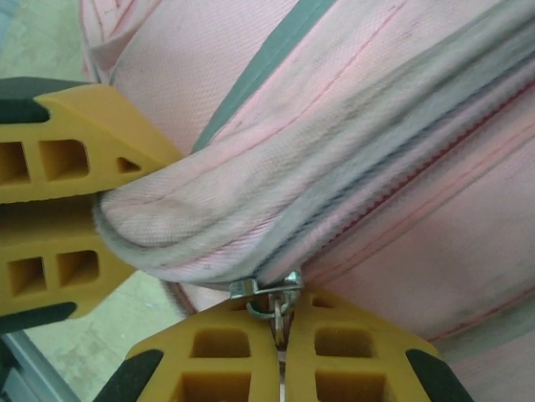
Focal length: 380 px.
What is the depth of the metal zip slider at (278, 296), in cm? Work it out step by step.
Real span ≈ 1.2 cm
Opposite edges: (256, 318), (300, 276)
Span in pixels = sqrt((300 - 256)^2 + (318 - 276)^2) = 61 px
Distance = focal length * real span / span in pixels = 380 * 1.2 / 61 = 7.5 cm
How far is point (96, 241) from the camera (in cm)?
10.2
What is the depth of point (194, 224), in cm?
8.3
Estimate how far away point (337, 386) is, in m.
0.060
